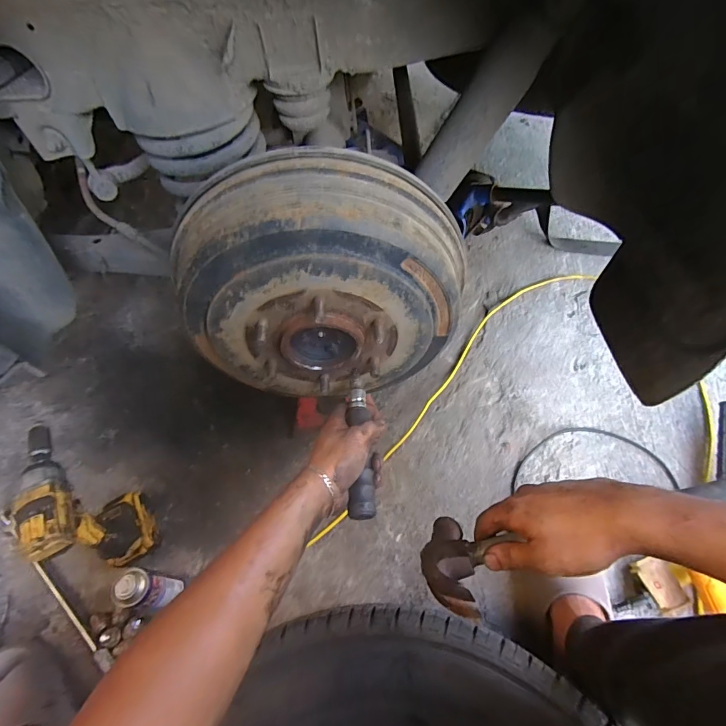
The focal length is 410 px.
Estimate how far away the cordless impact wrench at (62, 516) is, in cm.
66.9
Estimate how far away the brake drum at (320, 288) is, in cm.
45.3
